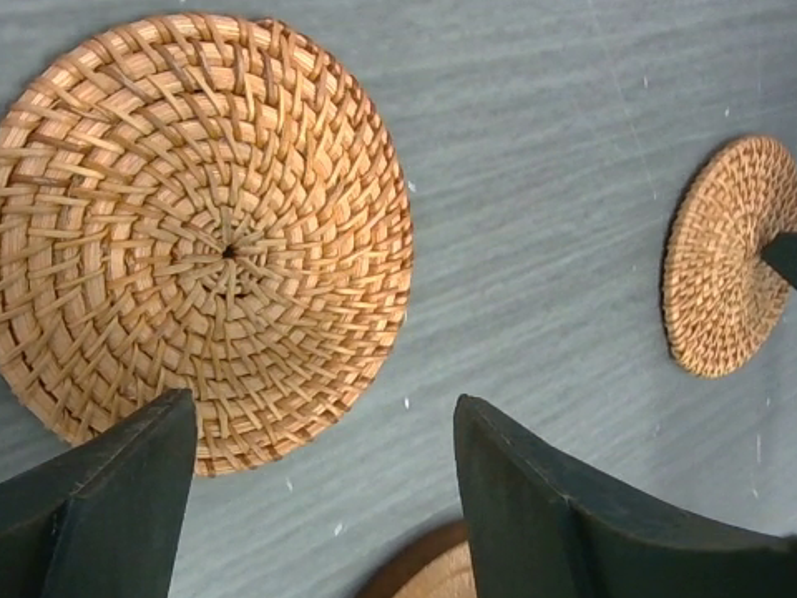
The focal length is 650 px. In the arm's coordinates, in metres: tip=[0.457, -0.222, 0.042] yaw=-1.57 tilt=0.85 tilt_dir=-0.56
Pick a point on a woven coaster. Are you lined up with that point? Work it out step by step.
Woven coaster: at (191, 223)
Going straight down, the gripper lands at: (288, 387)
Error right in the picture ≈ -0.024 m
Error up in the picture ≈ 0.041 m
Picture right, in the arm's axes = (cos(yaw), sin(yaw)) = (cos(-1.57), sin(-1.57)) = (0.001, -1.000)
Picture up, in the arm's axes = (-sin(yaw), cos(yaw)) = (1.000, 0.001)
Move = error right × picture right + error up × picture up = -0.024 × (0.001, -1.000) + 0.041 × (1.000, 0.001) = (0.041, 0.024) m
Target = tip + move = (0.457, -0.222) + (0.041, 0.024) = (0.498, -0.198) m
Distance to move = √(0.041² + 0.024²) = 0.048 m
Lined up (within 0.02 m)? 0.048 ≥ 0.02, so no
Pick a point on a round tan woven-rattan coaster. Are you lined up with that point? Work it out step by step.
Round tan woven-rattan coaster: at (723, 298)
Going straight down, the gripper lands at: (288, 387)
Error right in the picture ≈ 0.200 m
Error up in the picture ≈ 0.010 m
Picture right, in the arm's axes = (cos(yaw), sin(yaw)) = (cos(-1.57), sin(-1.57)) = (0.001, -1.000)
Picture up, in the arm's axes = (-sin(yaw), cos(yaw)) = (1.000, 0.001)
Move = error right × picture right + error up × picture up = 0.200 × (0.001, -1.000) + 0.010 × (1.000, 0.001) = (0.010, -0.200) m
Target = tip + move = (0.457, -0.222) + (0.010, -0.200) = (0.467, -0.422) m
Distance to move = √(0.010² + (-0.200)²) = 0.200 m
Lined up (within 0.02 m)? 0.200 ≥ 0.02, so no
